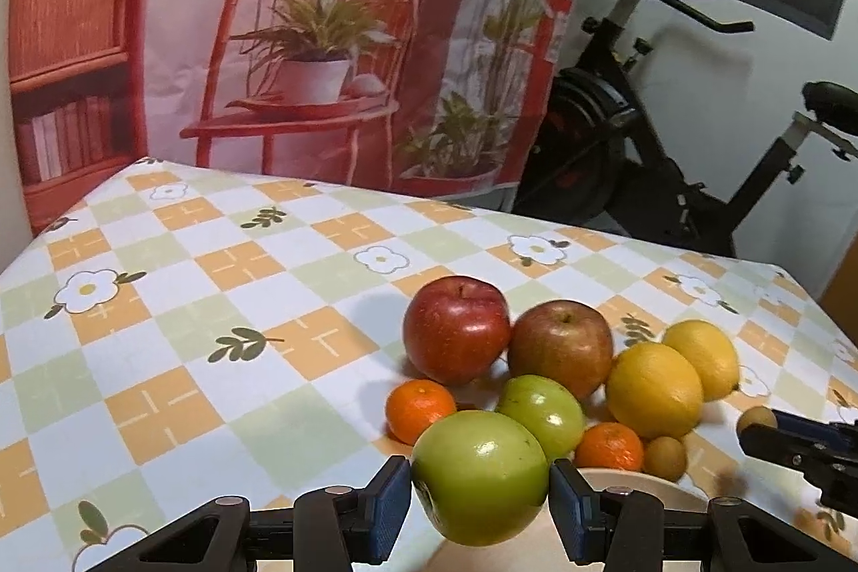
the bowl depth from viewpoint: 0.211m
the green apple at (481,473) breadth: 0.040m
